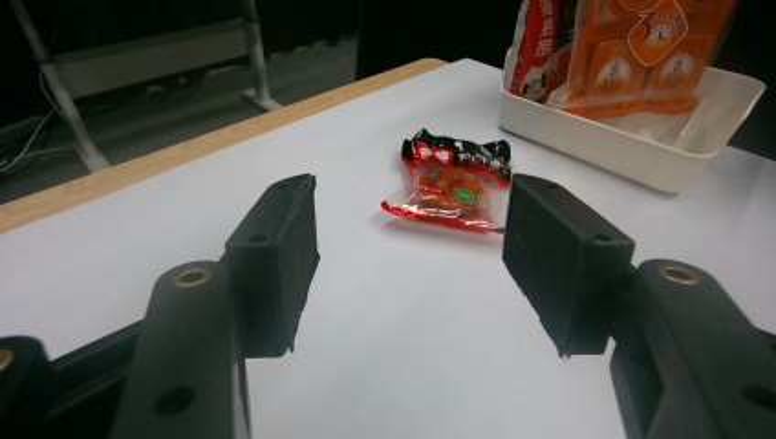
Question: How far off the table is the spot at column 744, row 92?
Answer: Roughly 83 mm

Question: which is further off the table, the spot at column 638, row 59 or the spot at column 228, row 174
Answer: The spot at column 638, row 59

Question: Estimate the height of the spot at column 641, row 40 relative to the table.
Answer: Roughly 122 mm

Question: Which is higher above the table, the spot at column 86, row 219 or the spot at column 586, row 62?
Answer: The spot at column 586, row 62

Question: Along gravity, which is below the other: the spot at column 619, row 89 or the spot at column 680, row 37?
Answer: The spot at column 619, row 89

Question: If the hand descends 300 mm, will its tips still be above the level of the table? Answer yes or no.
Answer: No

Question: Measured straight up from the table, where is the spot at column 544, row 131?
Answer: Roughly 22 mm

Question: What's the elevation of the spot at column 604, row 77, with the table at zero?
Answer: Roughly 87 mm

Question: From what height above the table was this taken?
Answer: Roughly 235 mm

